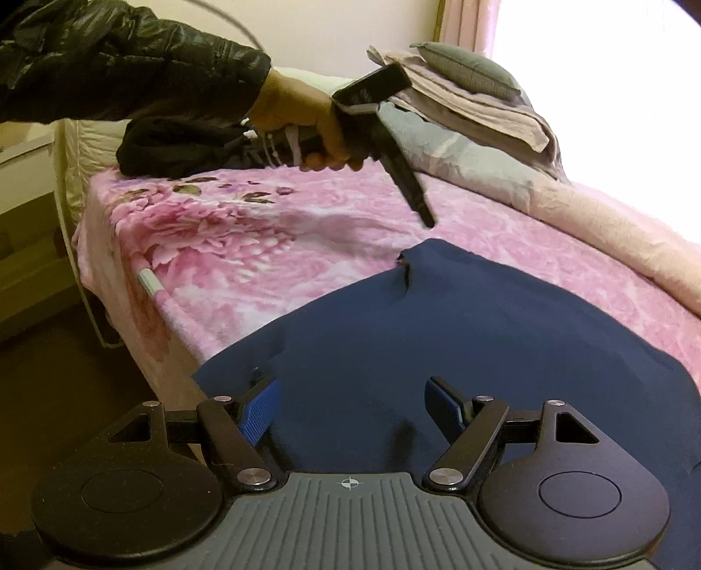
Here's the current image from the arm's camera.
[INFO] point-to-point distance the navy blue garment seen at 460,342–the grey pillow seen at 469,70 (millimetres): 980
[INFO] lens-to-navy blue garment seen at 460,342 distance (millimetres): 208
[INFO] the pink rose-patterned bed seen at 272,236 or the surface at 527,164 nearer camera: pink rose-patterned bed seen at 272,236
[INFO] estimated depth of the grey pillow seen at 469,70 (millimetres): 767
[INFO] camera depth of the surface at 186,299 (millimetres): 253
